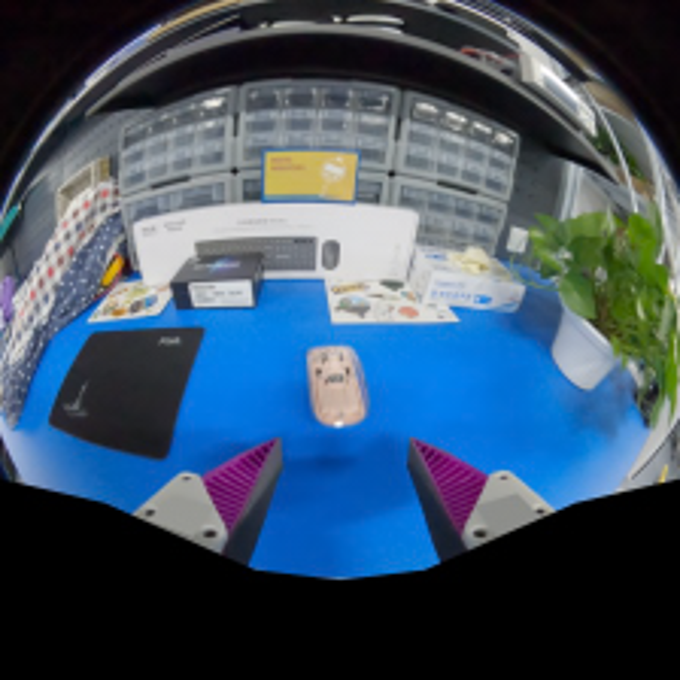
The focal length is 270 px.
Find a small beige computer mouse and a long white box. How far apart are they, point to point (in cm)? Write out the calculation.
Small beige computer mouse: pixel (338, 384), depth ≈ 27.2 cm
Long white box: pixel (274, 250), depth ≈ 43.2 cm
Gap in the image plane ≈ 22.8 cm
Depth gap = 43.2 - 27.2 = 16.0 cm
Total distance = √(gap in the image plane² + depth gap²) = √(22.8² + 16.0²) = 27.9 cm
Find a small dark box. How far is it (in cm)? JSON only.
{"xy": [220, 286], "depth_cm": 36.6}
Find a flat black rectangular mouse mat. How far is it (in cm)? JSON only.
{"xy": [129, 387], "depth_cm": 24.8}
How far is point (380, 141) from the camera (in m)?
0.374
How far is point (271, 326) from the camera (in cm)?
36.7
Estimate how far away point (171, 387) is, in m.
0.261
